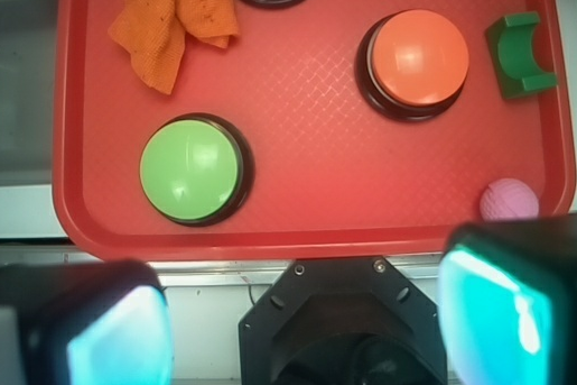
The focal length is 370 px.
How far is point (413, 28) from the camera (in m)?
0.27
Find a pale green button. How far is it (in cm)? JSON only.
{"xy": [191, 170], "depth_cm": 25.0}
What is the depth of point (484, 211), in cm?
27.5
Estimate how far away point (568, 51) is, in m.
0.32
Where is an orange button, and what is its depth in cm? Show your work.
Position in the image: (418, 58)
Endpoints: (384, 23), (455, 94)
Apparent size = √((455 − 384)² + (94 − 23)²) = 100 px
True size ≈ 7.4 cm
Distance from the camera = focal length × true size / apparent size = 370 × 7.4 / 100 = 27.4 cm
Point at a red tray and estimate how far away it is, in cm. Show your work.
Position in the image: (305, 98)
Endpoints: (55, 83), (563, 62)
Apparent size = √((563 − 55)² + (83 − 62)²) = 508 px
True size ≈ 40.8 cm
Distance from the camera = focal length × true size / apparent size = 370 × 40.8 / 508 = 29.7 cm
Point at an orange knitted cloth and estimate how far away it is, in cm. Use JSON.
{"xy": [171, 8], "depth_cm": 27.5}
